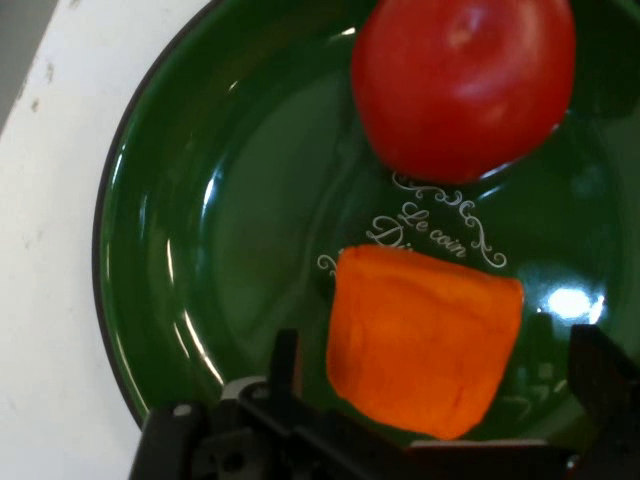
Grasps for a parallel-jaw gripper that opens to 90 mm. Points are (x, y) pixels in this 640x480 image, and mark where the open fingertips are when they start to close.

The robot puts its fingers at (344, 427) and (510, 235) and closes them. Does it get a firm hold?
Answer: Yes

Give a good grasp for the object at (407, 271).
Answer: [[305, 306], [542, 368]]

